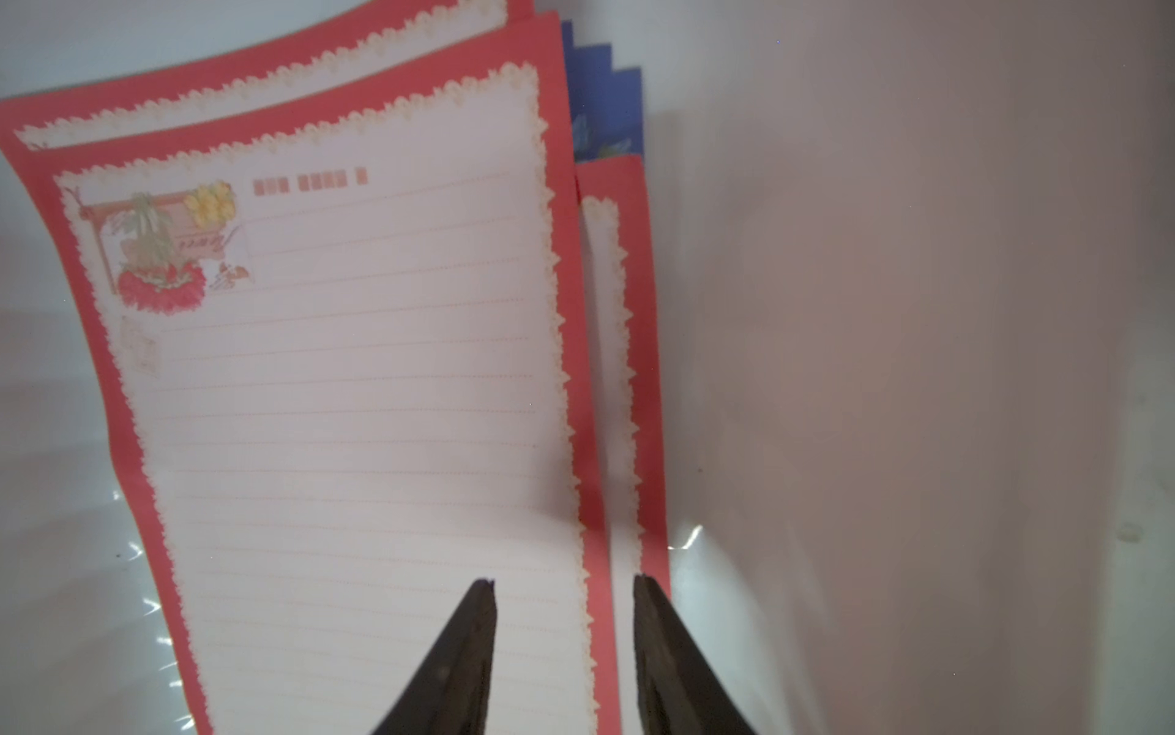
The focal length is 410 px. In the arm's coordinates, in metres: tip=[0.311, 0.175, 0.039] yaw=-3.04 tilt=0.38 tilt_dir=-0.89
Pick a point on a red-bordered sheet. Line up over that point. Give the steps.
Red-bordered sheet: pixel (128, 215)
Spot straight below the gripper: (590, 535)
Offset right in the image: about -0.151 m
Offset up in the image: about 0.088 m
Image right, in the arm's axes = (cos(yaw), sin(yaw)) = (cos(-3.04), sin(-3.04)) = (-0.995, -0.101)
Image up, in the arm's axes = (-sin(yaw), cos(yaw)) = (0.101, -0.995)
Move = offset right * image right + offset up * image up = -0.151 * (-0.995, -0.101) + 0.088 * (0.101, -0.995) = (0.159, -0.072) m
Target = tip + move = (0.311, 0.175) + (0.159, -0.072) = (0.470, 0.103) m
Length of the move = sqrt(0.159^2 + (-0.072)^2) = 0.175 m
Lined up before moving (within 0.02 m)? 0.175 >= 0.02, so no
